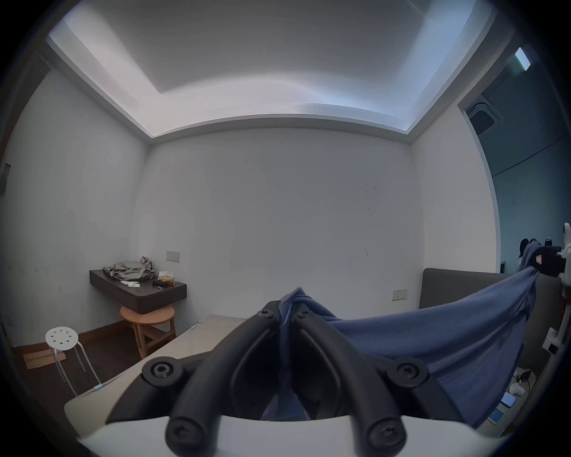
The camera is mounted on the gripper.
<question>Which is the closer of the two, the spot at column 302, row 95 or the spot at column 158, row 302?</question>
<answer>Going with the spot at column 158, row 302.</answer>
<question>how far away is the spot at column 285, row 278 from the camera in this shot</question>
<answer>Its depth is about 135 centimeters.</answer>
<question>Let me know the depth of the spot at column 348, row 239.</question>
<answer>It's roughly 136 centimeters from the lens.</answer>
